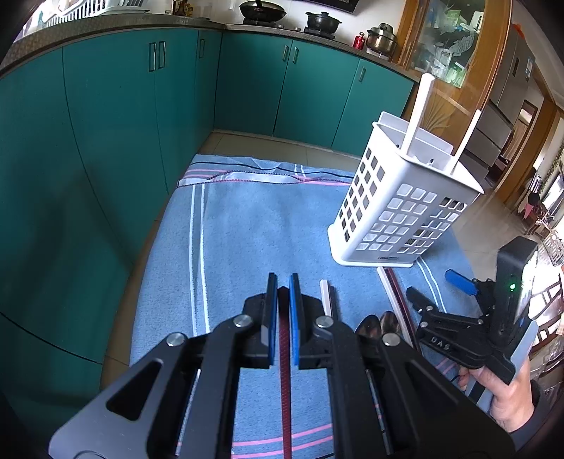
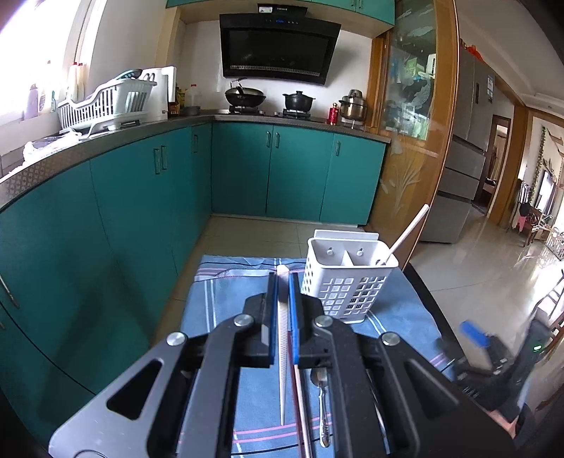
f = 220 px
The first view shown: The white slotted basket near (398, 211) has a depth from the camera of 7.3 inches.
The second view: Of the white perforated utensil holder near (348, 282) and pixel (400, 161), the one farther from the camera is pixel (400, 161).
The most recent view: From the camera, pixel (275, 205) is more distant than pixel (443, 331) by 31.0 inches.
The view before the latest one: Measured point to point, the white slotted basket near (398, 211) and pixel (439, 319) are 4.6 inches apart.
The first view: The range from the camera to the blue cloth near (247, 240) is 9.8 inches.
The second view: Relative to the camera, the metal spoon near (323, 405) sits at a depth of 9.2 inches.
